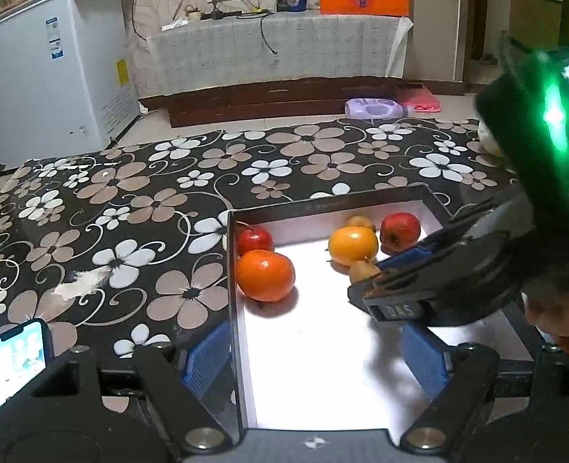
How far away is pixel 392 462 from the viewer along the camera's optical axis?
4.9cm

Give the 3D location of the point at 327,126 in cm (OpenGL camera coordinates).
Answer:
(6.2, 15.5, -53.6)

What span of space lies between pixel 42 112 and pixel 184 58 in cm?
76.3

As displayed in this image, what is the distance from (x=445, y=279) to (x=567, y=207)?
0.190ft

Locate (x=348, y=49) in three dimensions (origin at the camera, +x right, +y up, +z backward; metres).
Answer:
(0.279, 0.837, -1.568)

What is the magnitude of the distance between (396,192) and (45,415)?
0.30 metres

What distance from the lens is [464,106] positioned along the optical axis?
6.164 feet

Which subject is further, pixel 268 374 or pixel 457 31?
pixel 457 31

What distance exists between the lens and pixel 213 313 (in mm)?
276

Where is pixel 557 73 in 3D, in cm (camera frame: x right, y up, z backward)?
(9.3, 5.6, -9.6)

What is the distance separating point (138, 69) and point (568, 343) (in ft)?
7.64

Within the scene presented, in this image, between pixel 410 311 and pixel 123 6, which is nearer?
pixel 410 311

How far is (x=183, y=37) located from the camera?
1.53 meters

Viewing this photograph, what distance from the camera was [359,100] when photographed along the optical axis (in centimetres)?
166.6

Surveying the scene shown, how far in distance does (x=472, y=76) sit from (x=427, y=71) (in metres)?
0.66

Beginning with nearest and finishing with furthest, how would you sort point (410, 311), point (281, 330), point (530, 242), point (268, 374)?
point (530, 242) < point (410, 311) < point (268, 374) < point (281, 330)

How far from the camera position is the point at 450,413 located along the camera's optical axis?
0.198 ft

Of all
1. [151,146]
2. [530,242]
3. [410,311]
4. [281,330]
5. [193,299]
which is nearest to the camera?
[530,242]

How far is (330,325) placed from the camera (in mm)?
254

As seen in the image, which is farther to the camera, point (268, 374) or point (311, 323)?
point (311, 323)

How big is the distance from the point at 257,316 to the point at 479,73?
295.2 cm

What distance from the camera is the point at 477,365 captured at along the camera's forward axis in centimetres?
7.8

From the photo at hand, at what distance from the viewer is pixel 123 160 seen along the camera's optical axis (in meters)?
0.51
